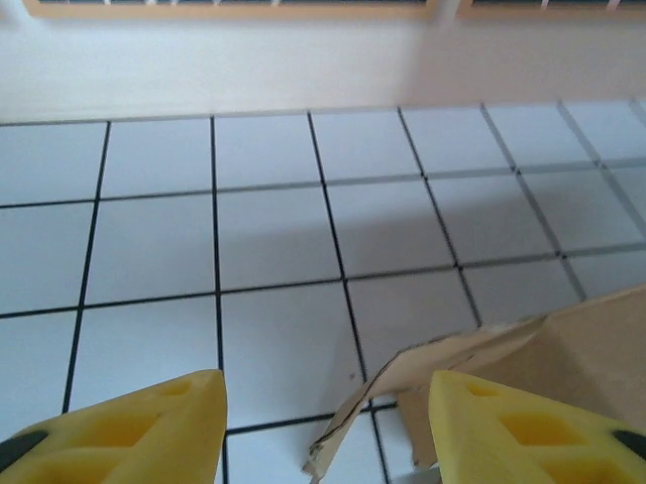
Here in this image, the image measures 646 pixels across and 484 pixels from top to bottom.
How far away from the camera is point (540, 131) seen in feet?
1.444

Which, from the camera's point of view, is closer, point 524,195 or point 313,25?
point 313,25

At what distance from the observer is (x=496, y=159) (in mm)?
411

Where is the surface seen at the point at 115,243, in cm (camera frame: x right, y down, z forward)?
(-16.7, -0.1, 32.3)

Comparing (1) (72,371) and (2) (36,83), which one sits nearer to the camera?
(1) (72,371)

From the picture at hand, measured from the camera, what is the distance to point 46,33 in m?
0.316

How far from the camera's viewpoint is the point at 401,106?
43.6 centimetres

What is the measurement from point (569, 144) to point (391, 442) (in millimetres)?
371

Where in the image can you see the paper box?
[545, 353]

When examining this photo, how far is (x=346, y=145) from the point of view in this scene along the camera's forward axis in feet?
1.320

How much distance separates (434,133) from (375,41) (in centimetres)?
11.3

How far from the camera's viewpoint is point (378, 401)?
0.276 meters

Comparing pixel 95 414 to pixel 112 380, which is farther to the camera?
pixel 112 380

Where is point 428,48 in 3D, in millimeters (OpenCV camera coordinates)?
(103, -188, 381)

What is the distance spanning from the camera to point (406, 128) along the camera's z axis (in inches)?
16.67

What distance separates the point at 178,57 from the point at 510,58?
0.327m

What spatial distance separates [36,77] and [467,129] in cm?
41.6

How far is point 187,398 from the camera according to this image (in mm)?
75
